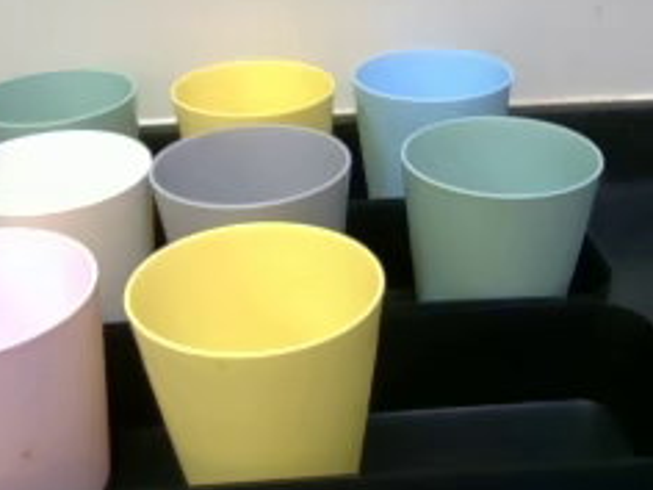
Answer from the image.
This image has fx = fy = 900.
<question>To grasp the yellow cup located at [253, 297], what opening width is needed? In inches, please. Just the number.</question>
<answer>2.6</answer>
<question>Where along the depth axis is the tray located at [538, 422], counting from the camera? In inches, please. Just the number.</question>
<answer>13.5</answer>
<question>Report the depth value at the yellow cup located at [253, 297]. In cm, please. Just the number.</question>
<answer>30.4</answer>
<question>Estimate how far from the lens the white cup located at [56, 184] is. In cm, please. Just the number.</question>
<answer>36.0</answer>
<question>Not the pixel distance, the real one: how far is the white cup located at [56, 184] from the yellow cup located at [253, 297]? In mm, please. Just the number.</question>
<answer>112</answer>
